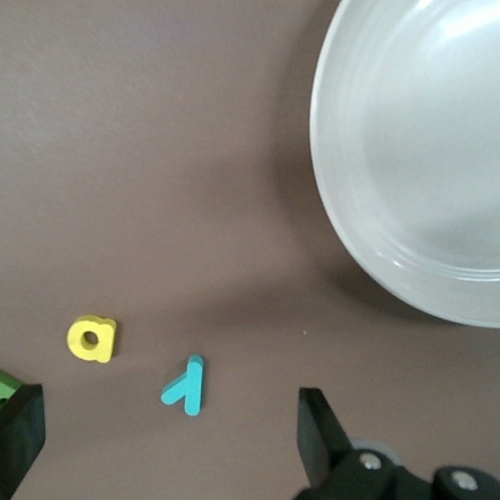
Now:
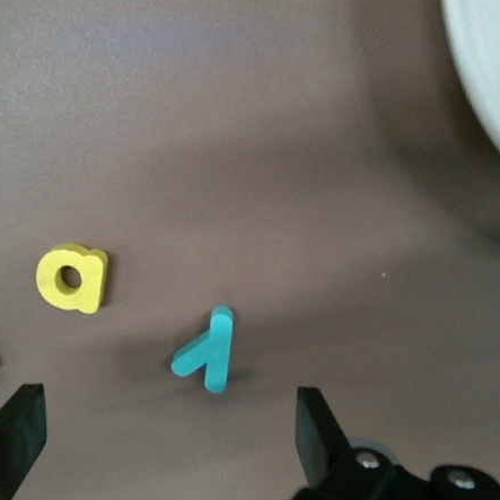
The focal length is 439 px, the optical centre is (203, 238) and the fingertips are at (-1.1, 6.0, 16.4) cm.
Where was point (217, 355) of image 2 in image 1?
[193, 389]
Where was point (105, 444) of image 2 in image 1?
[112, 455]
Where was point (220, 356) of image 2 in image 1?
[195, 389]
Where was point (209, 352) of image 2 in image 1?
[187, 387]
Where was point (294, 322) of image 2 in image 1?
[245, 365]
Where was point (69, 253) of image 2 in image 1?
[90, 323]
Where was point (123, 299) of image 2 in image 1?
[127, 352]
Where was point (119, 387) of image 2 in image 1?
[123, 414]
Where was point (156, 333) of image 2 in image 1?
[150, 375]
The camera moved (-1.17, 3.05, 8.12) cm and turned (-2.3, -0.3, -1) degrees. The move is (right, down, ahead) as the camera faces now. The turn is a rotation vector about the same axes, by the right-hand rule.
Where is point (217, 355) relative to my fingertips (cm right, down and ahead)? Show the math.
Match in image 1: (193, 389)
Lens distortion: small
Corrected for the turn = (193, 389) rotated by (2.3, 0.3, 1) degrees = (193, 369)
Shift in x = 193 - 217 = -24 px
Pixels from centre = 193 - 203 = -10 px
Depth = (focal length × move right - pixels from centre × move ahead) / shift = (439 × (-1.17) - (-10) × 8.12) / (-24) = (-513.63 - (-81.2)) / (-24) = -432.43 / (-24) = 18.0 cm
Right of the camera = (x - centre x) × depth / focal length = (217 - 203) × 18.0 / 439 = 0.6 cm
Down from the camera = (y - centre y) × depth / focal length = (355 - 238) × 18.0 / 439 = 4.8 cm
From the fingertips = (right, down, depth) - fingertips = (0.6, 4.8, 18.0) - (-1.1, 6.0, 16.4) = (1.7, -1.2, 1.6) cm
Would closing now pinch that exact spot? no
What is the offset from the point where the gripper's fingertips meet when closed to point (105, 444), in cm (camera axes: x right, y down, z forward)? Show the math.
Match in image 1: (112, 455)
Lens distortion: small, but there's too little parallax to triangulate reliably
Depth by eye ≈ 19.4 cm
Right of the camera = (x - centre x) × depth / focal length = (105 - 203) × 19.4 / 439 = -4.3 cm
Down from the camera = (y - centre y) × depth / focal length = (444 - 238) × 19.4 / 439 = 9.1 cm
From the fingertips = (right, down, depth) - fingertips = (-4.3, 9.1, 19.4) - (-1.1, 6.0, 16.4) = (-3.2, 3.1, 3.0) cm
Would closing now pinch that exact spot? no
